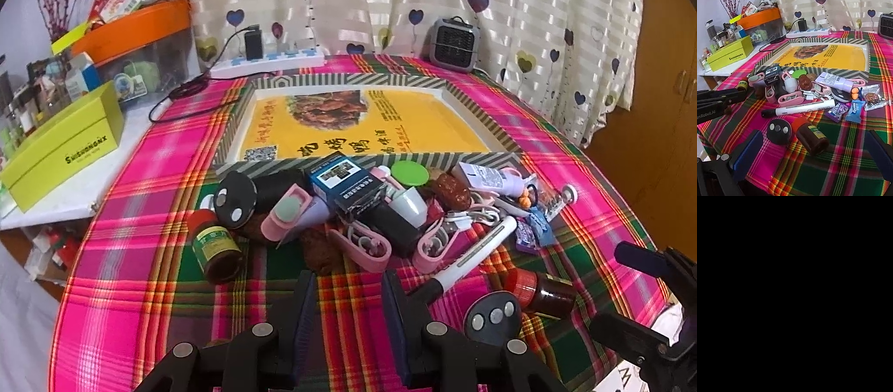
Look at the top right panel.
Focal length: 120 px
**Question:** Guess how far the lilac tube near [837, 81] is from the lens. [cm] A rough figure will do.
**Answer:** 21 cm

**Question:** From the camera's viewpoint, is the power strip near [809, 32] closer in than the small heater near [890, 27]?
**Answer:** no

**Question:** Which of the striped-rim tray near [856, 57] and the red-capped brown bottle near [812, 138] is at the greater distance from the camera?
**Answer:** the striped-rim tray

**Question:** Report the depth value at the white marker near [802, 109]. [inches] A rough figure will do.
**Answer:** 8 in

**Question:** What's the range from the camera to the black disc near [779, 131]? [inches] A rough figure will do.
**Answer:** 7 in

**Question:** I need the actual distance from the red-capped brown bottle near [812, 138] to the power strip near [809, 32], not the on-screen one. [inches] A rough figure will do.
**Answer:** 24 in

